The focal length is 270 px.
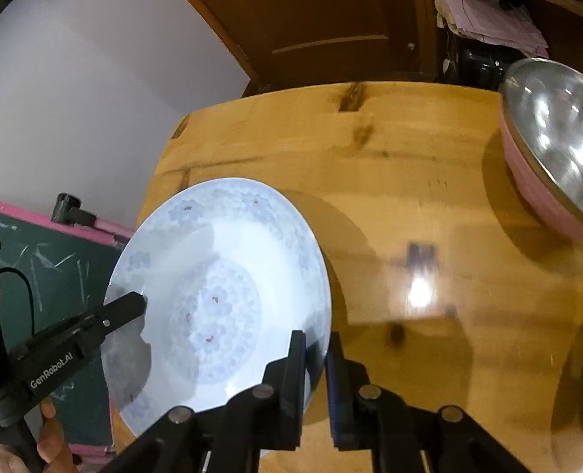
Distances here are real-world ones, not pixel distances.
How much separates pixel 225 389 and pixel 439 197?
0.587 ft

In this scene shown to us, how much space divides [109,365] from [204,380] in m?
0.076

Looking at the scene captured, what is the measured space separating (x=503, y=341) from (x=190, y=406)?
19.7 centimetres

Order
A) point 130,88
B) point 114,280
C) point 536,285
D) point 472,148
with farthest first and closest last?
1. point 130,88
2. point 114,280
3. point 472,148
4. point 536,285

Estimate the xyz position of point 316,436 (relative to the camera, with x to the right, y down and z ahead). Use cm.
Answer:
(1.4, 12.5, 13.6)

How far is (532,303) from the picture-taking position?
0.108 metres

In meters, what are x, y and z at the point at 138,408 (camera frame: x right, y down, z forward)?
(-0.107, 0.110, 0.133)

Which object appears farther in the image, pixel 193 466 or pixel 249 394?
pixel 249 394

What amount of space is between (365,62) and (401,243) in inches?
47.00

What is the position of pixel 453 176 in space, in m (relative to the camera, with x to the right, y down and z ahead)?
(0.106, -0.043, 0.153)

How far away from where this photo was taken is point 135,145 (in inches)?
29.80

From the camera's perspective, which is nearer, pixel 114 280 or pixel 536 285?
pixel 536 285

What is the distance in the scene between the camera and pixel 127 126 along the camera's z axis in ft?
2.335

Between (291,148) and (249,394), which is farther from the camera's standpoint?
(291,148)

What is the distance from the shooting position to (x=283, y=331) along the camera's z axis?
0.138 meters

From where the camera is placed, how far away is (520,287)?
115 millimetres

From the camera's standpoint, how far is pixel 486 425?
0.316ft

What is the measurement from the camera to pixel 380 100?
0.195 m

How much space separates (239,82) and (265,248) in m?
1.322

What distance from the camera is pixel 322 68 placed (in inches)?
43.62

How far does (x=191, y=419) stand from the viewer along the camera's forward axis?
0.198 ft

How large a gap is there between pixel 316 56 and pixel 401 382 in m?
1.297

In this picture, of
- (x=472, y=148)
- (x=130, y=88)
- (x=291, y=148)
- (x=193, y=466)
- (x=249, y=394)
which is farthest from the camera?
(x=130, y=88)
